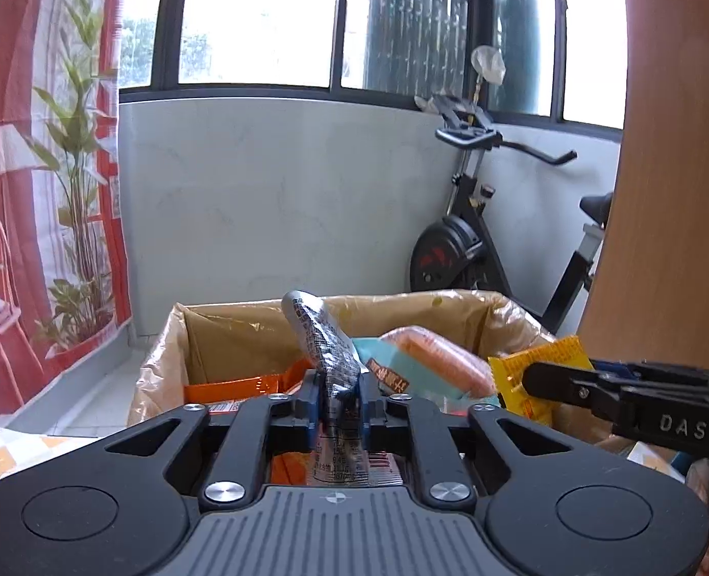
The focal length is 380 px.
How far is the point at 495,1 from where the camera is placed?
4.684 feet

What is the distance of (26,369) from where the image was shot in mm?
682

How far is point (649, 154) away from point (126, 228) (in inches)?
58.25

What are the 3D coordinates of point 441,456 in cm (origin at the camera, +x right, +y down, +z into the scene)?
(1.8, 3.4, 7.2)

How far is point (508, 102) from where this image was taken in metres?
1.49

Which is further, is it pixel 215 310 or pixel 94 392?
pixel 94 392

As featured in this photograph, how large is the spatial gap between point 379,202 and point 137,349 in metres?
1.13

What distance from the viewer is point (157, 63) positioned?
3.773ft

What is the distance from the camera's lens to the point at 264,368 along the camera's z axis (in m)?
0.28

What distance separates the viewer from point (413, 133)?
149.5cm

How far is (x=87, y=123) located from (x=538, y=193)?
1479mm

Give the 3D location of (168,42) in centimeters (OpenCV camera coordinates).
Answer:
(-70.9, -95.5, 113.1)

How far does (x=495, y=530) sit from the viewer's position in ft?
0.16

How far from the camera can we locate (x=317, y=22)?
1337mm

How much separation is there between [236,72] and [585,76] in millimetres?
1362

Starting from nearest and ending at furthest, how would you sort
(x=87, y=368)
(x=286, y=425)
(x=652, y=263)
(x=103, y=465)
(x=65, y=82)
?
(x=103, y=465)
(x=286, y=425)
(x=652, y=263)
(x=65, y=82)
(x=87, y=368)

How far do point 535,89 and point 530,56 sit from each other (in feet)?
0.57

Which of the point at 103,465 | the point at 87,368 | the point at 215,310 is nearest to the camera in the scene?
the point at 103,465

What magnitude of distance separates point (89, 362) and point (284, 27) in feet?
4.79

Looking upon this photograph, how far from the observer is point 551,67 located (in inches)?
48.82

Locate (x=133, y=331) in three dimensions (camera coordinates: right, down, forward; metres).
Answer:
(-0.790, 0.155, 1.206)

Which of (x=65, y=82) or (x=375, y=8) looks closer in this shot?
(x=65, y=82)

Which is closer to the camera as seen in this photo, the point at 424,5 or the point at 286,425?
the point at 286,425
